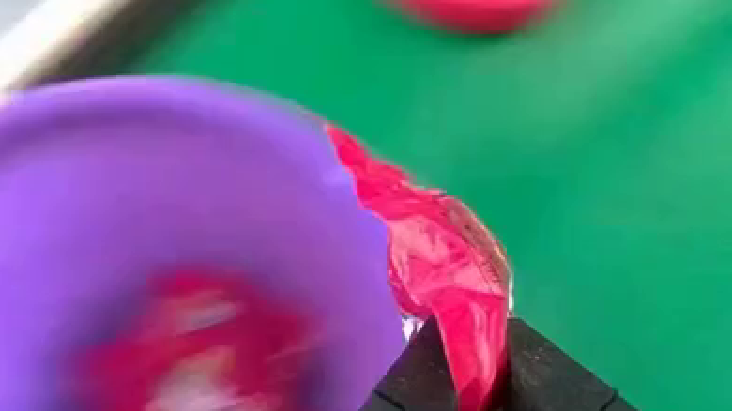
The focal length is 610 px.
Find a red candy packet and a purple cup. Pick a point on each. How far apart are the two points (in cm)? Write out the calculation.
Red candy packet: at (447, 263), depth ≈ 10.5 cm
Purple cup: at (119, 179), depth ≈ 19.5 cm
Gap in the image plane ≈ 10.5 cm
Depth gap = 19.5 - 10.5 = 9.0 cm
Straight-line distance = sqrt(gap in the image plane^2 + depth gap^2) = sqrt(10.5^2 + 9.0^2) = 13.8 cm
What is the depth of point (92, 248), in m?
0.222
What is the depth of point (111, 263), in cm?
23.6
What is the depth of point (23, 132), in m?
0.162
